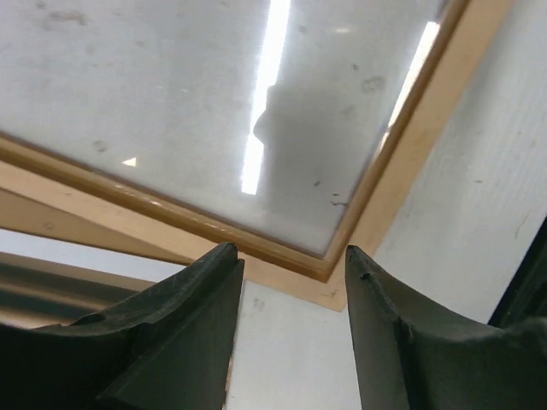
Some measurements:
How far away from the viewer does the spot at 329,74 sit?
approximately 172 mm
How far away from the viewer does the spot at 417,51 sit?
approximately 163 mm
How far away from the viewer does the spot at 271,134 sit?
approximately 187 mm
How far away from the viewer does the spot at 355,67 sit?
approximately 169 mm
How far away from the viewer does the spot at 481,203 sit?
approximately 185 mm
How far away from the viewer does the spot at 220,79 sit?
approximately 181 mm
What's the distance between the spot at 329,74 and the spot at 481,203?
approximately 103 mm
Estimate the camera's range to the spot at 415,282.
approximately 208 mm
